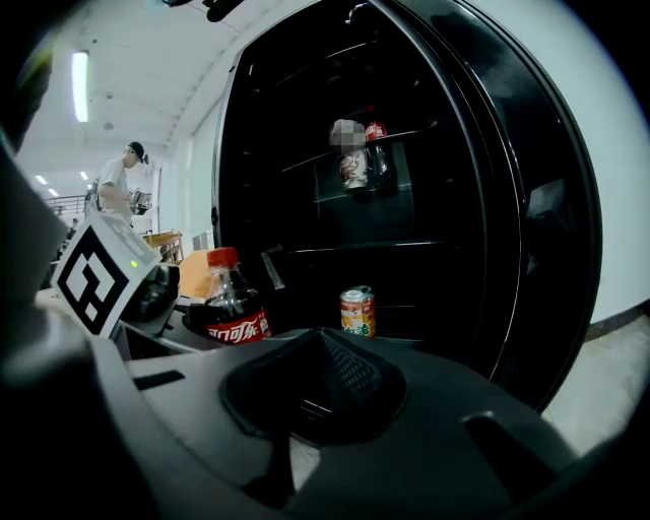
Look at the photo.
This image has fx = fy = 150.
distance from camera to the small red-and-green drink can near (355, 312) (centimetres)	25
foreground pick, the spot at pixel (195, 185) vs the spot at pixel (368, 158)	spot at pixel (368, 158)
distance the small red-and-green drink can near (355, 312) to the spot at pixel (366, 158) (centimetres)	36
